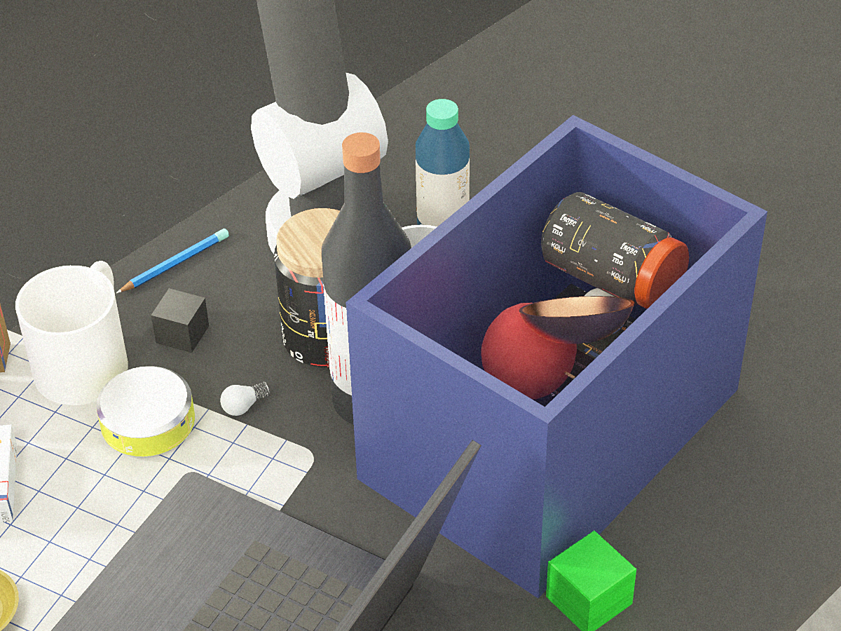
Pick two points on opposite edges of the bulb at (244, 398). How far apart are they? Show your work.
Real span: about 4.0 cm
Edge pixels: (220, 401), (263, 397)
Span in pixels = sqrt((263 - 220)^2 + (401 - 397)^2) = 43 px
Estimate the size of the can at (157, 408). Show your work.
Real span: about 8.3 cm
Edge pixels: (98, 421), (192, 402)
Span in pixels = sqrt((192 - 98)^2 + (421 - 402)^2) = 96 px
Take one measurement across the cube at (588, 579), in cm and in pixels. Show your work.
Real span: about 7.0 cm
Edge pixels: (561, 552), (620, 611)
Span in pixels = sqrt((620 - 561)^2 + (611 - 552)^2) = 83 px
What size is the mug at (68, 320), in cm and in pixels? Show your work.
Real span: about 12.7 cm
Edge pixels: (59, 266), (83, 404)
Span in pixels = sqrt((83 - 59)^2 + (404 - 266)^2) = 140 px
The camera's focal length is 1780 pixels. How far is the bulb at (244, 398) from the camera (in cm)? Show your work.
Depth = focal length * real span / span in pixels = 1780 * 4.0 / 43 = 165.6 cm
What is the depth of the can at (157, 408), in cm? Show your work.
Depth = focal length * real span / span in pixels = 1780 * 8.3 / 96 = 153.9 cm
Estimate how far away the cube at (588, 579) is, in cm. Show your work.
Depth = focal length * real span / span in pixels = 1780 * 7.0 / 83 = 150.1 cm
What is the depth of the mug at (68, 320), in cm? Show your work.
Depth = focal length * real span / span in pixels = 1780 * 12.7 / 140 = 161.5 cm
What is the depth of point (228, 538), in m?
1.501
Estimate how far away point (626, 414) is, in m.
1.431
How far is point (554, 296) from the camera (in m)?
1.679
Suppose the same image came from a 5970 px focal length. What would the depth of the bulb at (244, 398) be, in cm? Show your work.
Depth = focal length * real span / span in pixels = 5970 * 4.0 / 43 = 555.3 cm
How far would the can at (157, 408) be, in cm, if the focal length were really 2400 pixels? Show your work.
Depth = focal length * real span / span in pixels = 2400 * 8.3 / 96 = 207.5 cm
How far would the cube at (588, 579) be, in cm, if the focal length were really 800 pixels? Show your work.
Depth = focal length * real span / span in pixels = 800 * 7.0 / 83 = 67.5 cm
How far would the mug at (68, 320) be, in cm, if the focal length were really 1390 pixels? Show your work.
Depth = focal length * real span / span in pixels = 1390 * 12.7 / 140 = 126.1 cm
